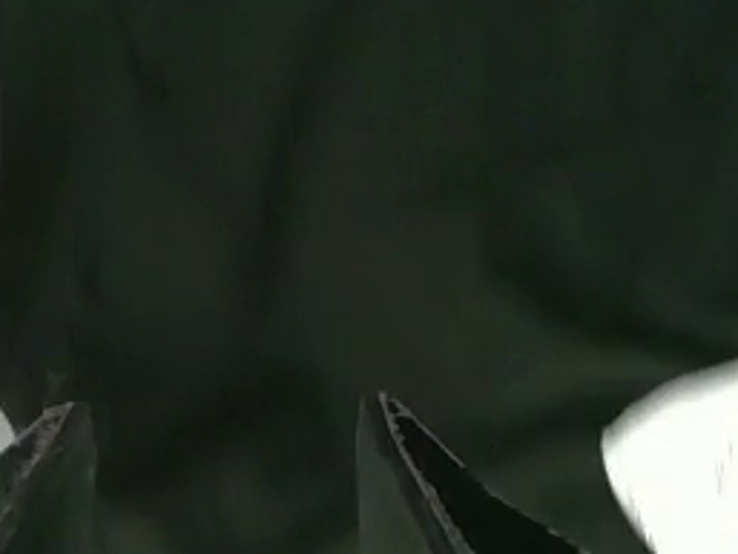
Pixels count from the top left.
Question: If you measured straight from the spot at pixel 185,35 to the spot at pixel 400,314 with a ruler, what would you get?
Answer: 9.2 cm

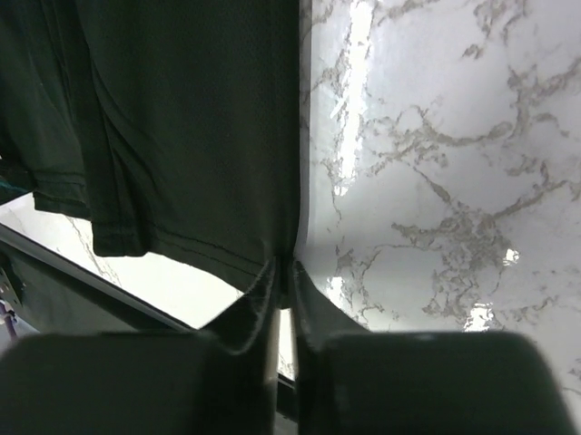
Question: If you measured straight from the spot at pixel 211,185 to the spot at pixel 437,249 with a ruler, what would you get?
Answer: 9.5 cm

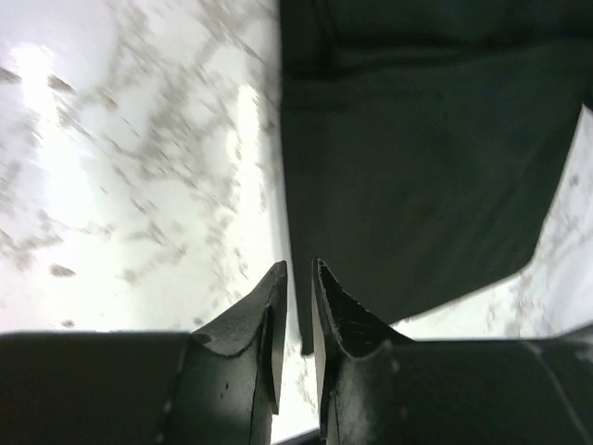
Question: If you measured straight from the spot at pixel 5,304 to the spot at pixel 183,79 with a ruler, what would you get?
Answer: 14.1 cm

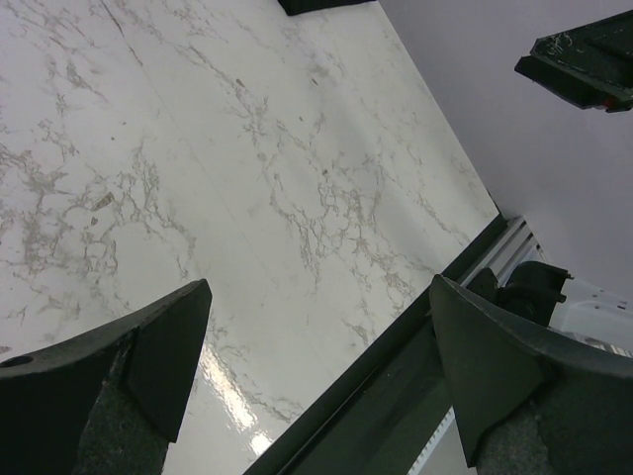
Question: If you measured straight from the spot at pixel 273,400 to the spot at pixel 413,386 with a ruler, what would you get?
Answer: 20.9 cm

